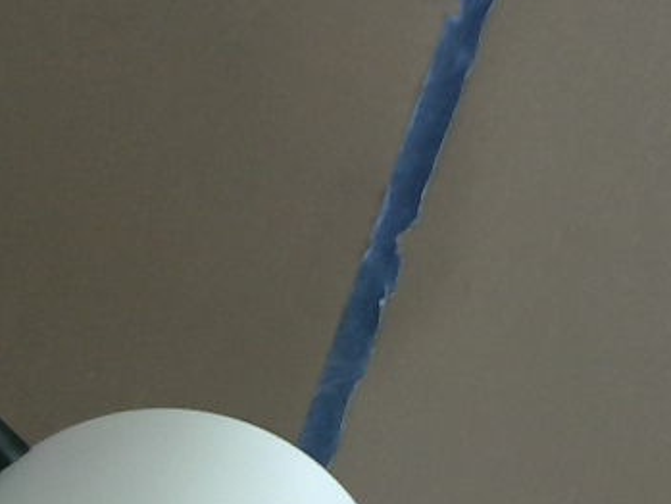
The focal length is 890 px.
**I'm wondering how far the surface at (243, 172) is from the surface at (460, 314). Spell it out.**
Six centimetres

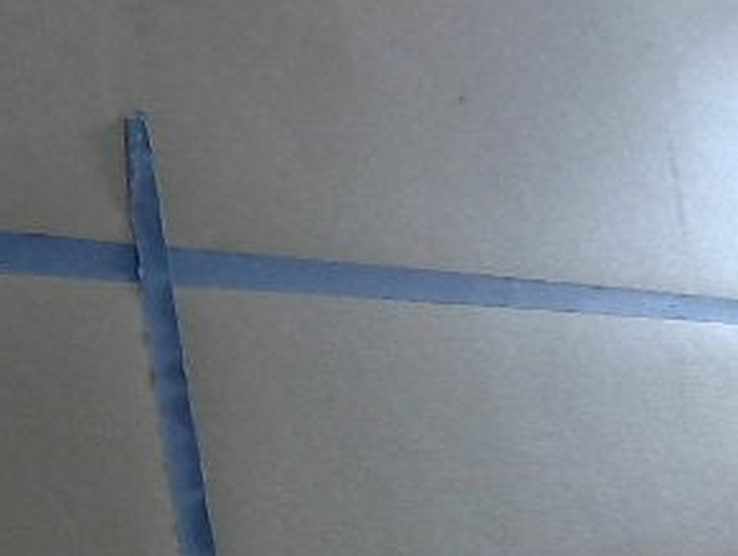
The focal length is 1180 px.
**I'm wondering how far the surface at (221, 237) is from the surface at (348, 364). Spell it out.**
Five centimetres

